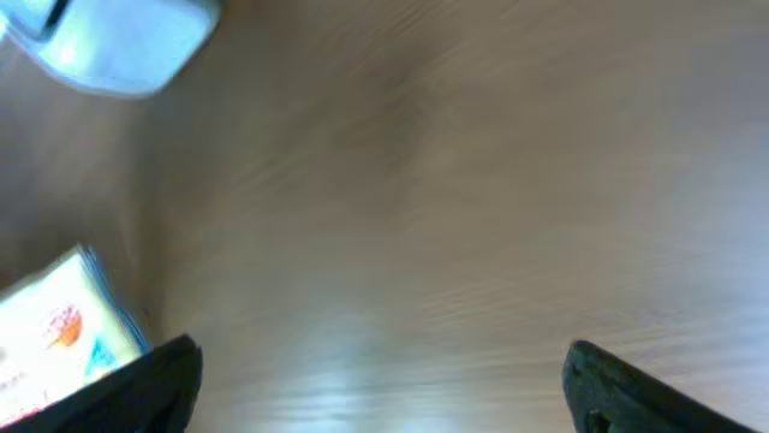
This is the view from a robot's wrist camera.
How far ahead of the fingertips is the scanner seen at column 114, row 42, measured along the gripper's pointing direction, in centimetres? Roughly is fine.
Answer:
roughly 17 centimetres
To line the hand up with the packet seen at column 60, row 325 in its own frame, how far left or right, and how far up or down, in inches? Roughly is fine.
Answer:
10 inches left and 5 inches down
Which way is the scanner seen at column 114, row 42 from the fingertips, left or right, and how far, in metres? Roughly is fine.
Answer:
0.16 metres left
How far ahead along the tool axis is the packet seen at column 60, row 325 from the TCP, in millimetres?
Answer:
roughly 171 millimetres
